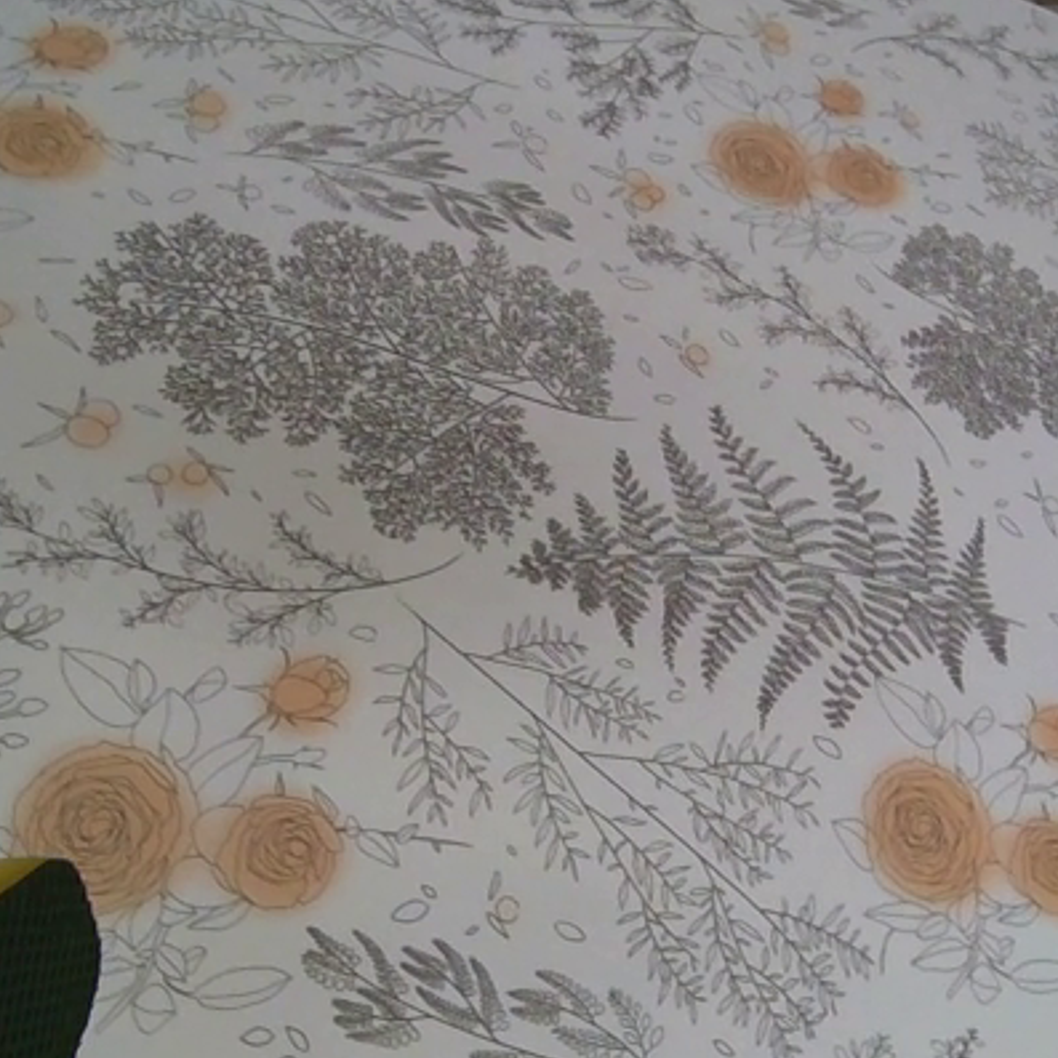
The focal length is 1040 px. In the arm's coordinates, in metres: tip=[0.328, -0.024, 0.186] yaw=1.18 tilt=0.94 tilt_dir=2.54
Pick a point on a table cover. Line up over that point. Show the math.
Table cover: pixel (587, 451)
Where the gripper would land: (394, 981)
Error right in the picture ≈ 0.047 m
Error up in the picture ≈ 0.147 m
Picture right, in the arm's axes = (cos(yaw), sin(yaw)) = (cos(1.18), sin(1.18)) = (0.381, 0.925)
Picture up, in the arm's axes = (-sin(yaw), cos(yaw)) = (-0.925, 0.381)
Move = error right × picture right + error up × picture up = 0.047 × (0.381, 0.925) + 0.147 × (-0.925, 0.381) = (-0.118, 0.099) m
Goal = tip + move = (0.328, -0.024) + (-0.118, 0.099) = (0.210, 0.075) m
Length of the move = √((-0.118)² + 0.099²) = 0.154 m
Lined up already (within 0.02 m)? 0.154 ≥ 0.02, so no
